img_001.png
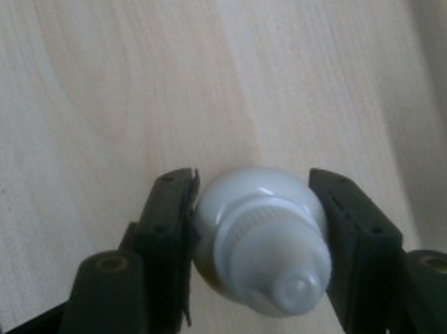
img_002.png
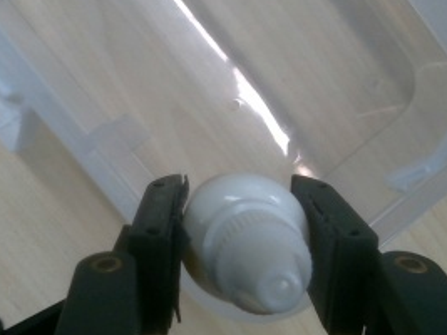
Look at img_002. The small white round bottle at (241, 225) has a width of 1.0 inches.
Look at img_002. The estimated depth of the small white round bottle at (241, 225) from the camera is 3.0 inches.
